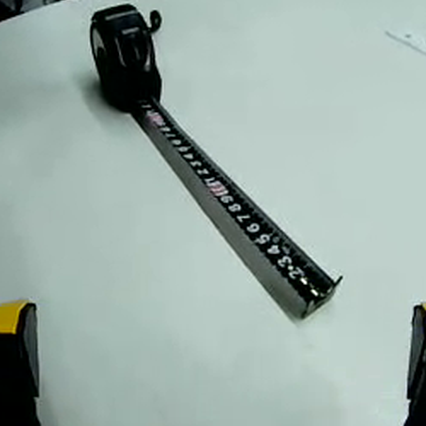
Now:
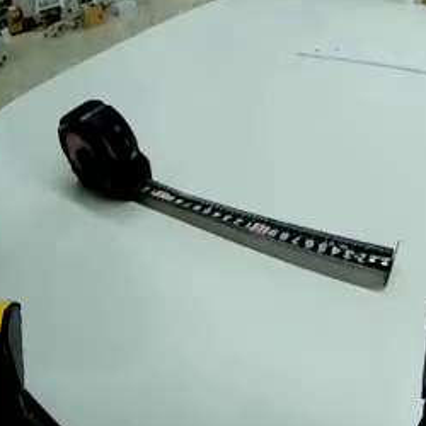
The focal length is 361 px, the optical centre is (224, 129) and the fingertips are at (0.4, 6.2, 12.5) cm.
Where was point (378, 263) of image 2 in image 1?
[307, 288]
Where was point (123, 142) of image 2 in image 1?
[133, 50]
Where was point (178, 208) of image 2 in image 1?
[161, 135]
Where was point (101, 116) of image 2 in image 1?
[124, 20]
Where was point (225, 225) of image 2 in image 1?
[191, 171]
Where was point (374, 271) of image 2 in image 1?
[297, 296]
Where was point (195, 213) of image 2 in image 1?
[171, 147]
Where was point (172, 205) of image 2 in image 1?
[159, 130]
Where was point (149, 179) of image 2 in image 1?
[154, 98]
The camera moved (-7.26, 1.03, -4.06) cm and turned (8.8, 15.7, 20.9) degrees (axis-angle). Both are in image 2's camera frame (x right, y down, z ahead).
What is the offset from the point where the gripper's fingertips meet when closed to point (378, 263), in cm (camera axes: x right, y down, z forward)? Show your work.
Match in image 1: (307, 288)
Lens distortion: too large to triangulate
Estimated depth: about 21.3 cm
Right of the camera: about 10.2 cm
Down from the camera: about 8.9 cm
Offset = (right, down, depth) - fingertips = (10.2, 8.9, 21.3) - (0.4, 6.2, 12.5) = (9.8, 2.7, 8.8) cm
If I closed now, would that point be between the fingertips? no
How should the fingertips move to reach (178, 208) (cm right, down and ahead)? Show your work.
Match in image 1: (161, 135)
Lens distortion: small
Without the rotation = (161, 135) rotated by (-8.8, -15.7, -20.9) degrees = (69, 237)
Parallax in x = 69 - 178 = -109 px
Pixels from centre = 69 - 224 = -155 px
Depth = (focal length * move right - pixels from centre * move ahead) / parallax = (361 * (-7.26) - (-155) * (-4.06)) / (-109) = (-2620.86 - 629.3) / (-109) = -3250.16 / (-109) = 29.8 cm
Right of the camera: about -3.9 cm
Down from the camera: about 6.7 cm
Offset = (right, down, depth) - fingertips = (-3.9, 6.7, 29.8) - (0.4, 6.2, 12.5) = (-4.3, 0.5, 17.3) cm
If I closed now, would that point be between the fingertips? no
